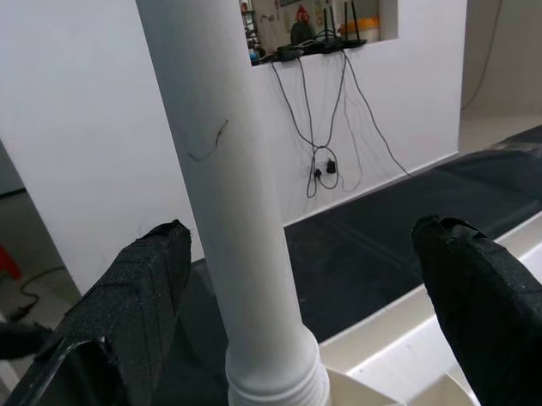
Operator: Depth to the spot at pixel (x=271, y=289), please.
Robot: 6.5 in
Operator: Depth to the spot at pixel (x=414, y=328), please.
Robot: 9.4 in
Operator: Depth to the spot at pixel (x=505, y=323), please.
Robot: 2.6 in
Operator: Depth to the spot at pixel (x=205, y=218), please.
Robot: 5.9 in
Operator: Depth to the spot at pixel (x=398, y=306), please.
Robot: 10.0 in
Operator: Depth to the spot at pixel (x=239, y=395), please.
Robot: 7.3 in
